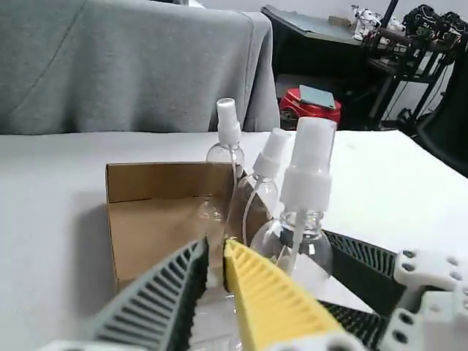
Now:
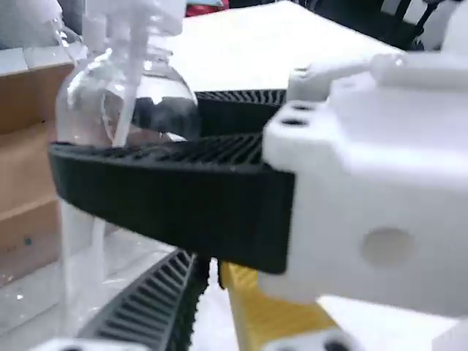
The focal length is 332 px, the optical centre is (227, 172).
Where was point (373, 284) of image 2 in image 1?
out of view
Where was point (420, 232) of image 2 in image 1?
out of view
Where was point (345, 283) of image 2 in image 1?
out of view
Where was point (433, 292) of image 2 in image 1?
out of view
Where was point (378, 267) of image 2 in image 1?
out of view
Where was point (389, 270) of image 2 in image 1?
out of view
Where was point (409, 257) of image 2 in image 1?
out of view
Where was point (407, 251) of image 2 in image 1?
out of view
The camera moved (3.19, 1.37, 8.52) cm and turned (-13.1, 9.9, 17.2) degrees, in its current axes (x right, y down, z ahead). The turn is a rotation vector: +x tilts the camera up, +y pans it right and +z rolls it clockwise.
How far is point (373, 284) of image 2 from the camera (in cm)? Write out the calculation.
In image 1: out of view, so can't triangulate
Estimated depth ≈ 5.4 cm
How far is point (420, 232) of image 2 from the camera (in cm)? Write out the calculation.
In image 1: out of view, so can't triangulate
Estimated depth ≈ 4.8 cm
